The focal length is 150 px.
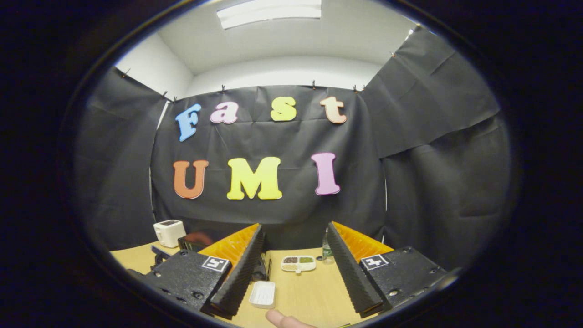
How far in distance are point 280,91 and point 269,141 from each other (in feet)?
1.747

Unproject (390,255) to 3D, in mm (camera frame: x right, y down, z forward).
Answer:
(62, 64, 61)

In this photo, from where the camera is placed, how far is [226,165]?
0.914 meters

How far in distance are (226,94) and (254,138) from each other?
588 mm

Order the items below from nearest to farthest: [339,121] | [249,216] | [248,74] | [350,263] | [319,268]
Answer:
1. [350,263]
2. [319,268]
3. [249,216]
4. [339,121]
5. [248,74]

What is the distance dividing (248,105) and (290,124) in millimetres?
392

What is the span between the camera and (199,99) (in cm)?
93.1

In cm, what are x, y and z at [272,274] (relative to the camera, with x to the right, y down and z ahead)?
(-8.7, 52.5, 46.7)

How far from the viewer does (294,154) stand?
0.972m

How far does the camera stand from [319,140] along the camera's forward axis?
1.001 m

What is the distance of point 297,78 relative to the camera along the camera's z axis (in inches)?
48.25

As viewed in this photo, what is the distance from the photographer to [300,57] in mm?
1432

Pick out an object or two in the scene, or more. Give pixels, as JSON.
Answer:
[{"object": "white tray", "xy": [263, 294]}, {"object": "oven", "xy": [193, 241]}]

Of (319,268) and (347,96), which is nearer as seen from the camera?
(319,268)

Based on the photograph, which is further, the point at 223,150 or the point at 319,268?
the point at 223,150

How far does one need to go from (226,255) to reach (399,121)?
104.4 centimetres

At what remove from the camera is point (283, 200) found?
89.5cm

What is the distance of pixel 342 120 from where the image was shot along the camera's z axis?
1043mm
